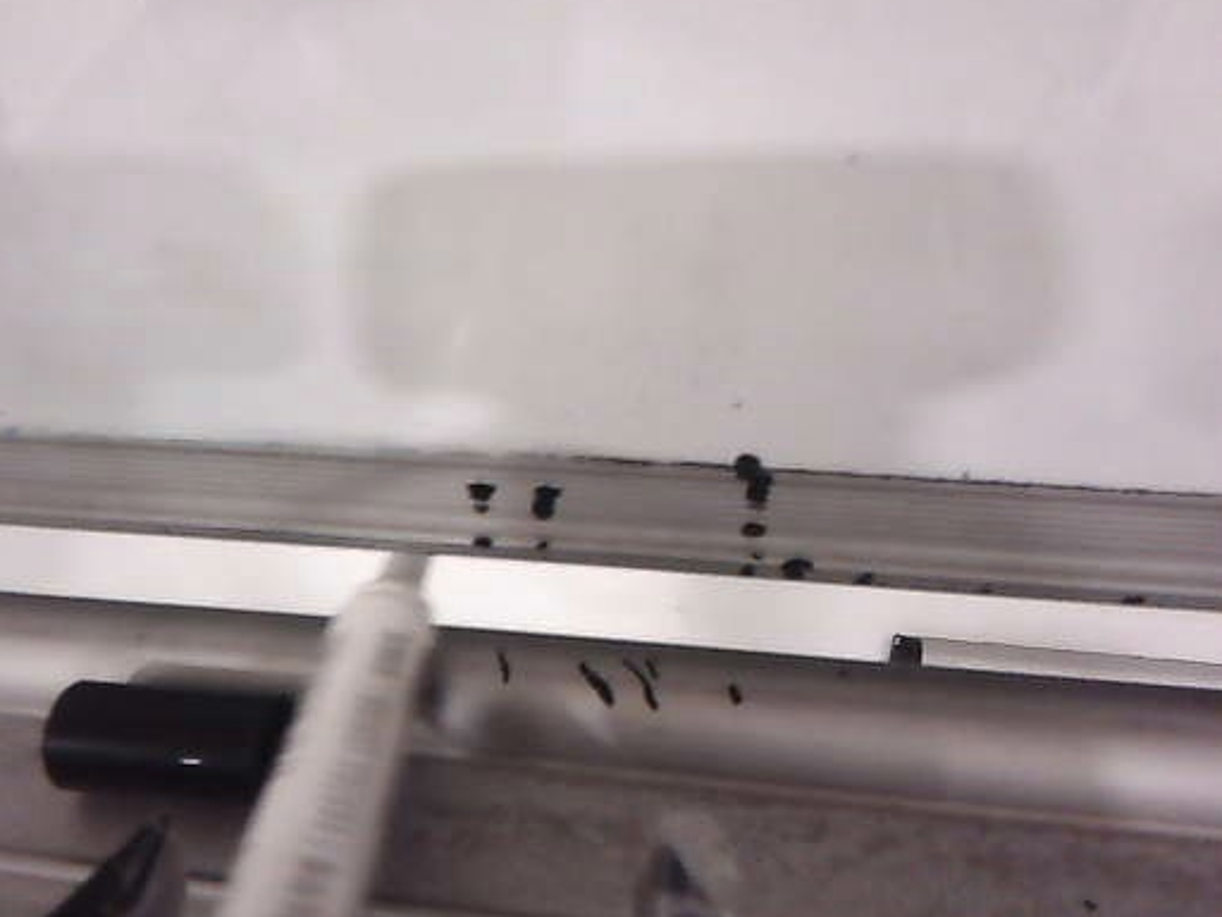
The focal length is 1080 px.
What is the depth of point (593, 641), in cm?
15.9
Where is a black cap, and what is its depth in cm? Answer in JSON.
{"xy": [168, 734], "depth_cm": 15.1}
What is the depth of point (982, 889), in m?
0.134
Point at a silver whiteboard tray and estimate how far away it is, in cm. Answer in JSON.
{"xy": [1063, 739], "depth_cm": 14.5}
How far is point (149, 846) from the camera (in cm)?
8.8
